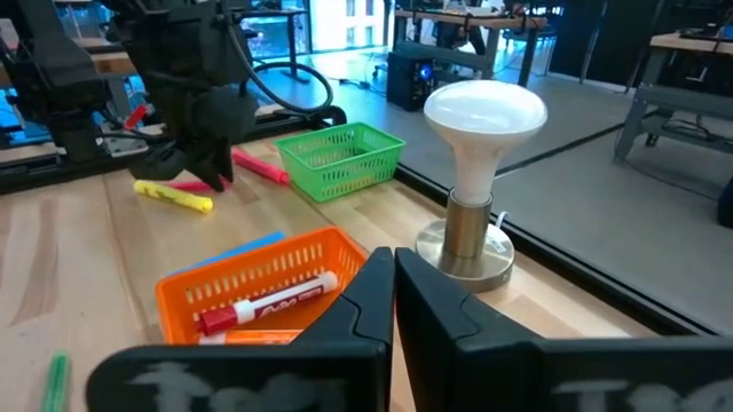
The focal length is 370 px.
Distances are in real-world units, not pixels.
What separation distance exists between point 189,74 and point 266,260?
0.20 meters

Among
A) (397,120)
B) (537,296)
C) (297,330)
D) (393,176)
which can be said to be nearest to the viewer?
(297,330)

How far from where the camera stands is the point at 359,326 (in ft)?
0.21

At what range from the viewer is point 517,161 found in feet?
8.63

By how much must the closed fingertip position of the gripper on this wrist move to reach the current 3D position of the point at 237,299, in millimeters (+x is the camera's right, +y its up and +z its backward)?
(-116, -61, -198)

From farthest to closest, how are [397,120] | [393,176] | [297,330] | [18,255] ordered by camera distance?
[397,120] > [393,176] > [18,255] > [297,330]

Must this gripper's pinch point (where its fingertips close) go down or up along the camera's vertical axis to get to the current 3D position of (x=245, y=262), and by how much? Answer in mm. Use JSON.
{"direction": "down", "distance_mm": 30}

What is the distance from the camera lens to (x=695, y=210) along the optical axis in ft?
6.90

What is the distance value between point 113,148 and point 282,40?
4614 millimetres

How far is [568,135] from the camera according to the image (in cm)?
311.5

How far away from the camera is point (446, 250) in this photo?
1.223ft

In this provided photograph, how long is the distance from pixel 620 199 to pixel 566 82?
10.111ft

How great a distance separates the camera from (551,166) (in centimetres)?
257.9

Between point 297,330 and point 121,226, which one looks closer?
point 297,330

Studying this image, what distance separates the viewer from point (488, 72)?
3.19 m

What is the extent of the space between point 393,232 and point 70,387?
1.024ft

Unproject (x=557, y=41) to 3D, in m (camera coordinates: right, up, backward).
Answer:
(2.435, 2.039, -4.668)

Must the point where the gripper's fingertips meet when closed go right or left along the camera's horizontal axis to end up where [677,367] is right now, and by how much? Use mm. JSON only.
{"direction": "right", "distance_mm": 19}

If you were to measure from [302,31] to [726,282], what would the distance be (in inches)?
187.80

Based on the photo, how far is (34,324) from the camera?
309 millimetres

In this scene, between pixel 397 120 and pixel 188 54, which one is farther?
pixel 397 120

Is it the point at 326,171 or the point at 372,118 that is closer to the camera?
the point at 326,171

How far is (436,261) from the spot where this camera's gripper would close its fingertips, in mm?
264

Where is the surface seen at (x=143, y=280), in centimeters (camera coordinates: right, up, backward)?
(-21.2, -7.5, -35.5)

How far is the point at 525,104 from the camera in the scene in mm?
283

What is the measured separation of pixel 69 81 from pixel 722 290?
2230 mm

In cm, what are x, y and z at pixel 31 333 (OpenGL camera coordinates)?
(-27.2, -10.7, -30.1)
